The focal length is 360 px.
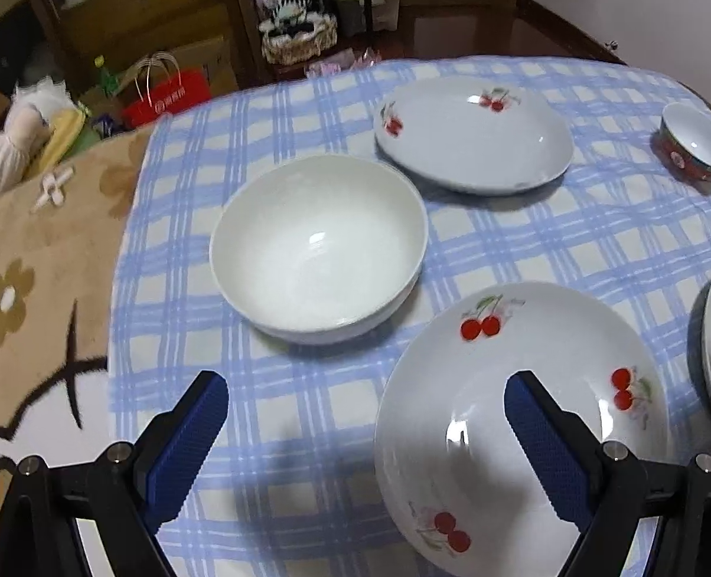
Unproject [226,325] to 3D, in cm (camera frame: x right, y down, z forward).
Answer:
(-9.4, 2.8, 25.2)

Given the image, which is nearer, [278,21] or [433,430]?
[433,430]

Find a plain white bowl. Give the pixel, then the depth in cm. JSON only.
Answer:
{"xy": [319, 249], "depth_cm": 26.8}

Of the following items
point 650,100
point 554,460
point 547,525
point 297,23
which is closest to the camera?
point 554,460

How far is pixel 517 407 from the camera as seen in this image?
9.7 cm

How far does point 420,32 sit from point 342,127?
147.4 centimetres

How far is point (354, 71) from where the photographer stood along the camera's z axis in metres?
0.384

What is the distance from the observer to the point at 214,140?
0.352 metres

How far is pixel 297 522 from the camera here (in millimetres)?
184

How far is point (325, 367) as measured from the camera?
0.232 meters

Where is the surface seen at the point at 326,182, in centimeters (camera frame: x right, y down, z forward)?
(-2.1, -7.6, 25.4)

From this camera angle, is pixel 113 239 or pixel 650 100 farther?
pixel 650 100

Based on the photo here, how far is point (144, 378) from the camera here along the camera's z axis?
23.1 cm

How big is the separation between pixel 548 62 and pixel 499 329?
0.406 metres

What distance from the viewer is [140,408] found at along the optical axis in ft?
0.731

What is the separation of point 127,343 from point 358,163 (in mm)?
224

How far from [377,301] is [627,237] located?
22.1 cm

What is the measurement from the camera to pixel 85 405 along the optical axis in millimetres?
227

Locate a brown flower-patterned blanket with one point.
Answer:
(18, 274)
